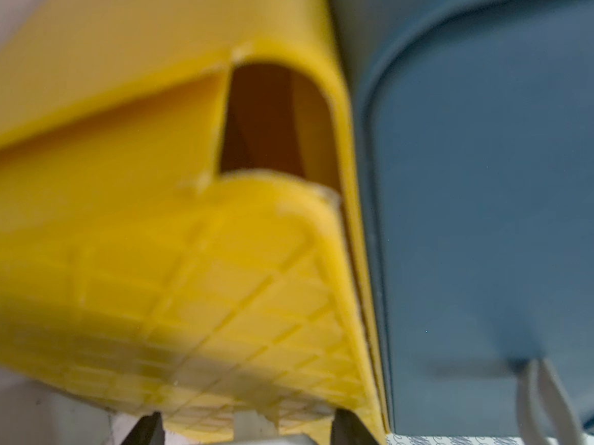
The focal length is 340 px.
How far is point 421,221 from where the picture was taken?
0.051 meters

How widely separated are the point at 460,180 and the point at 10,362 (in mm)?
84

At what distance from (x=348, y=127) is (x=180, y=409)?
3.38 inches

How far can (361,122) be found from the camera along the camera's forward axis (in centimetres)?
4.2

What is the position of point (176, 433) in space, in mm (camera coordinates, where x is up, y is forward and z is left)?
(-73, 119, 45)

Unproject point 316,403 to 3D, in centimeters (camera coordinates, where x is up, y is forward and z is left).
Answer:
(-4.2, 8.5, -0.4)

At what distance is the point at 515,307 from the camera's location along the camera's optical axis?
6.9cm

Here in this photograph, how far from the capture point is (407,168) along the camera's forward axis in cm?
4.5

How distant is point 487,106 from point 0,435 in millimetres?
98

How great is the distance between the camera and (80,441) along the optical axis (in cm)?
7.8

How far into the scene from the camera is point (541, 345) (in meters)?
0.083

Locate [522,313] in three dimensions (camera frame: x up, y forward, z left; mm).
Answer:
(-16, 71, -42)

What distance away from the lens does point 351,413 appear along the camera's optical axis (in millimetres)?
91

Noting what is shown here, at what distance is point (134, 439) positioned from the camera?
75 millimetres

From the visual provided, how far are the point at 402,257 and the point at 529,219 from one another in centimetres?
1.7

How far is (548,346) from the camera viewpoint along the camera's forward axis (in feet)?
0.272

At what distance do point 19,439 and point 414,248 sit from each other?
86mm

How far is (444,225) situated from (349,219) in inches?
0.56
